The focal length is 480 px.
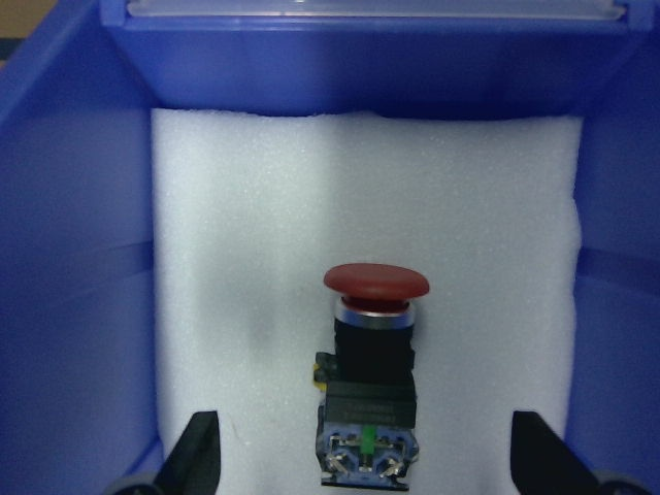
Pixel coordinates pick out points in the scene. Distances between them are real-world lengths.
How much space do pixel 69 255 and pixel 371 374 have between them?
105 millimetres

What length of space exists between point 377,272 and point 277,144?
2.57 inches

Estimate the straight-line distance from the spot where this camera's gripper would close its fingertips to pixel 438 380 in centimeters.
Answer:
5.0

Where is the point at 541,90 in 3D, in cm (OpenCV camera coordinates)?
(7.7, -5.9, 17.7)

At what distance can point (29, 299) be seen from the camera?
0.124 metres

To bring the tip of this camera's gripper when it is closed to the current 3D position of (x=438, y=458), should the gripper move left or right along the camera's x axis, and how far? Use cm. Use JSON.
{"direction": "right", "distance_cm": 3.2}

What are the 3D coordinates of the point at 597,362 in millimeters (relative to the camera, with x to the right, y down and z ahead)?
(100, 42, 179)

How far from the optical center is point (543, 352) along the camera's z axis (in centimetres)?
19.7

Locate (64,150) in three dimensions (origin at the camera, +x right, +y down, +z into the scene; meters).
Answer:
(-0.077, -0.028, 0.137)

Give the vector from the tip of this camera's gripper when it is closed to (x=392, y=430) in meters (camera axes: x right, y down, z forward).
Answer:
(0.009, 0.007, 0.011)

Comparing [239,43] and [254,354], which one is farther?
[254,354]

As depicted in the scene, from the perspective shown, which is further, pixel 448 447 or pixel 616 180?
pixel 448 447

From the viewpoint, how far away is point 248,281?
7.72 inches

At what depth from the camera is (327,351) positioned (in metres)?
0.199

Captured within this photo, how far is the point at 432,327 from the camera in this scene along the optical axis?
19.7cm

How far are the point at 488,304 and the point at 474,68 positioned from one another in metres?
0.092

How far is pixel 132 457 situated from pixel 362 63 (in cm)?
16.7

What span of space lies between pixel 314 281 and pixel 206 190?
2.23 inches

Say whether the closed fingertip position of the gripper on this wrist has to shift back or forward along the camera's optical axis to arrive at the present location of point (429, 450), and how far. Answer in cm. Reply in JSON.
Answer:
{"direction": "forward", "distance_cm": 4.2}

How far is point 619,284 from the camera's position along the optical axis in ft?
0.545

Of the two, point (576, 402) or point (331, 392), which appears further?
point (576, 402)

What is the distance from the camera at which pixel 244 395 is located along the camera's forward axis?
0.657 feet

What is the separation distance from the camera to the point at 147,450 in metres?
0.192

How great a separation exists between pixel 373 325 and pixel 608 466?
0.325ft

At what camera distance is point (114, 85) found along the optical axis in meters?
0.161
